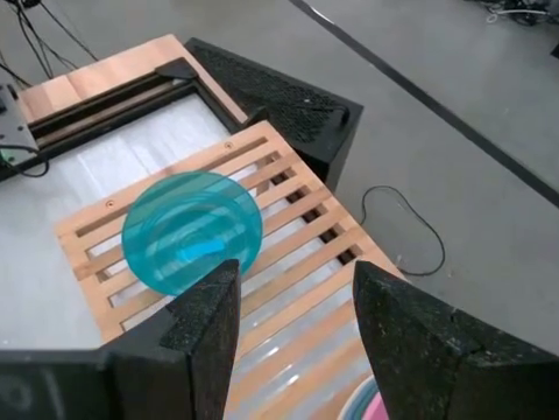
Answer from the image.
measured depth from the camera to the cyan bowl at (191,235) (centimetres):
34
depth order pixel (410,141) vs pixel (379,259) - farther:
pixel (410,141)
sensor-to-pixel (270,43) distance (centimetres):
217
